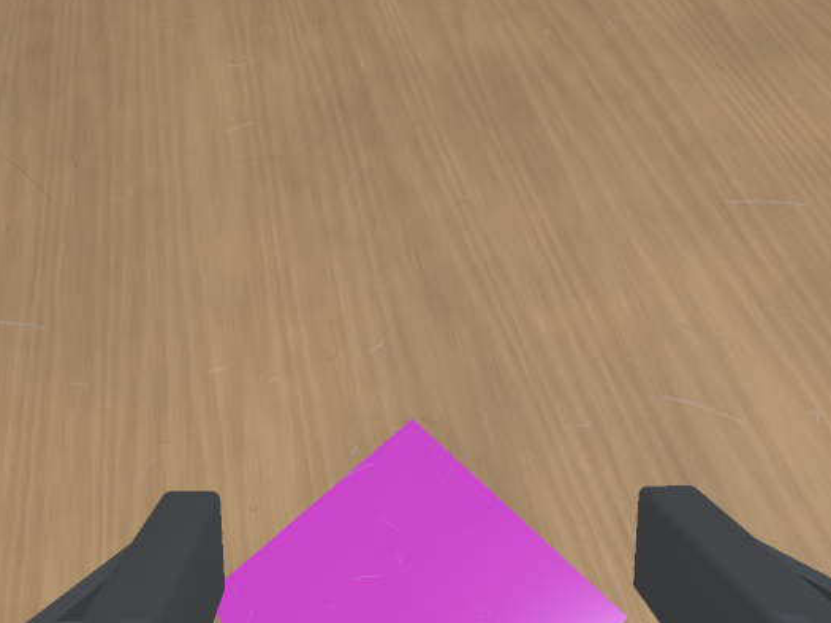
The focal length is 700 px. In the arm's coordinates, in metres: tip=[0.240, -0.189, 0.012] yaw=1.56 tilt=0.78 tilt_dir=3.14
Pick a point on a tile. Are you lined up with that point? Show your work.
Tile: at (415, 596)
Spot straight below the gripper: (414, 609)
Offset right in the picture ≈ 0.000 m
Offset up in the picture ≈ 0.003 m
Picture right, in the arm's axes = (cos(yaw), sin(yaw)) = (cos(1.56), sin(1.56)) = (0.011, 1.000)
Picture up, in the arm's axes = (-sin(yaw), cos(yaw)) = (-1.000, 0.011)
Move = offset right · picture right + offset up · picture up = 0.000 · (0.011, 1.000) + 0.003 · (-1.000, 0.011) = (-0.003, 0.000) m
Target = tip + move = (0.240, -0.189) + (-0.003, 0.000) = (0.237, -0.189) m
Length of the move = √((-0.003)² + 0.000²) = 0.003 m
Lined up (within 0.02 m)? 0.003 < 0.02, so yes
